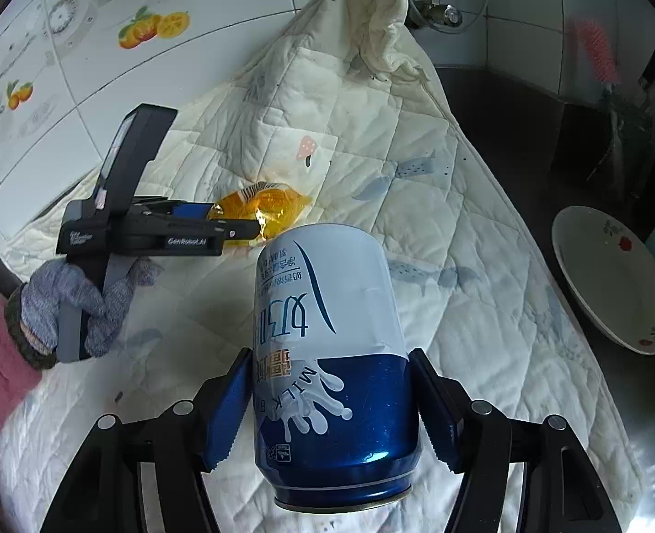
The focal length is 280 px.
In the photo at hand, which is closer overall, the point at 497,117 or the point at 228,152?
the point at 228,152

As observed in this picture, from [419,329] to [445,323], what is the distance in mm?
20

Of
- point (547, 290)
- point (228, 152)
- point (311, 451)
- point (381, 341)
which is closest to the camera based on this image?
point (311, 451)

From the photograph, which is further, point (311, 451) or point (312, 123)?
point (312, 123)

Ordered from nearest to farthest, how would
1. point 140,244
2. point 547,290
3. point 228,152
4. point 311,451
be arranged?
1. point 311,451
2. point 140,244
3. point 547,290
4. point 228,152

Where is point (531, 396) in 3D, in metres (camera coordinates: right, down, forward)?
(0.136, 0.084, 0.136)

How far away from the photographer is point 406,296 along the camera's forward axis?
0.671 feet

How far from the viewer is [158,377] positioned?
0.191m

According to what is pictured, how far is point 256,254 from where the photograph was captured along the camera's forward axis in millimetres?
266

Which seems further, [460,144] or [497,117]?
[497,117]

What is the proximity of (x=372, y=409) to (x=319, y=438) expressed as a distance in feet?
0.062

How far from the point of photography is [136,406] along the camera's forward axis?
0.572ft

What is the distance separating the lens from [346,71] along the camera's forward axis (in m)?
0.228

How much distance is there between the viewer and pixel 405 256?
0.227m

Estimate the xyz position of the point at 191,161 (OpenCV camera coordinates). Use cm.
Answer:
(-17.1, -13.4, 31.0)

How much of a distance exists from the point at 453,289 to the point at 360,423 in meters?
0.155

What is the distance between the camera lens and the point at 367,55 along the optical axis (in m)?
0.210

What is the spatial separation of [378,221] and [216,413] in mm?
217

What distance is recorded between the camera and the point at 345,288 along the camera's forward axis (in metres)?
0.102

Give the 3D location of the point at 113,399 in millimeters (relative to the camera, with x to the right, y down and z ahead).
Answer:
(-195, 117, 179)

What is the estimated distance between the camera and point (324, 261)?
0.353 feet

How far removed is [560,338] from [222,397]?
0.727 ft

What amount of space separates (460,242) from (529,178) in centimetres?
20.9
